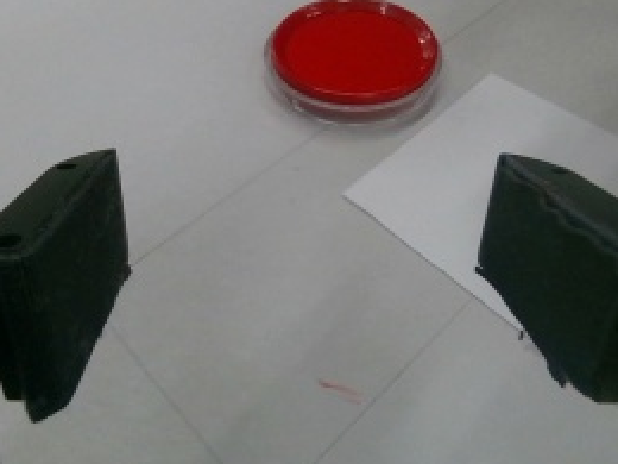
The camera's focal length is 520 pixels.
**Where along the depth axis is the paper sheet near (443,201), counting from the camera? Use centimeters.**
20.4 cm.

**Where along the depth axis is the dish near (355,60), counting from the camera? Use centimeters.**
23.4 cm.

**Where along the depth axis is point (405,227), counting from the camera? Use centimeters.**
19.6 cm.

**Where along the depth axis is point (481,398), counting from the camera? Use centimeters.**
16.0 cm.

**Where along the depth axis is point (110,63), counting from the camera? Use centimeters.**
25.1 cm.

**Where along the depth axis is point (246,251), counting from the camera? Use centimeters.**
18.8 cm.

